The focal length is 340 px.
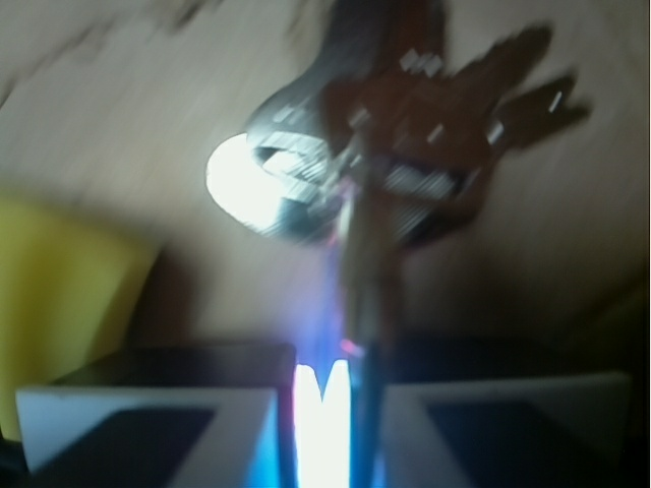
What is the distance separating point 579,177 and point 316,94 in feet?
0.171

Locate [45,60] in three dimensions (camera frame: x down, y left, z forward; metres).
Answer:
(-0.040, 0.057, 0.065)

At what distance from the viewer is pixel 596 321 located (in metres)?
0.064

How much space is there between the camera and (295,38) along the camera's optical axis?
0.201ft

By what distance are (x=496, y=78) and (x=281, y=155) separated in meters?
0.042

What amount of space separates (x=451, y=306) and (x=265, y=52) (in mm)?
60

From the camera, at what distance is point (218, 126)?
6.5 centimetres

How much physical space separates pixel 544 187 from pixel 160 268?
0.255 feet

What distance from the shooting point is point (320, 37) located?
0.061m

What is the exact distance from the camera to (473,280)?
6.4 centimetres

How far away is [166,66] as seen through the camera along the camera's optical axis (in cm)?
6.4

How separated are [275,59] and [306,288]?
0.045m

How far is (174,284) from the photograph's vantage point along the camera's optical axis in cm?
6.9

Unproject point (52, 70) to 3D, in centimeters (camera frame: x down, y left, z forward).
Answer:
(-3.8, 5.5, 6.5)

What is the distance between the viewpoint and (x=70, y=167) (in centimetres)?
6.8

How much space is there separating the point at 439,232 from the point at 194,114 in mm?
53

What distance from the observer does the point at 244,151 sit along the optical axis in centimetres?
6.5

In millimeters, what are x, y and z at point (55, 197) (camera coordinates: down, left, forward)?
(-11, 55, 69)
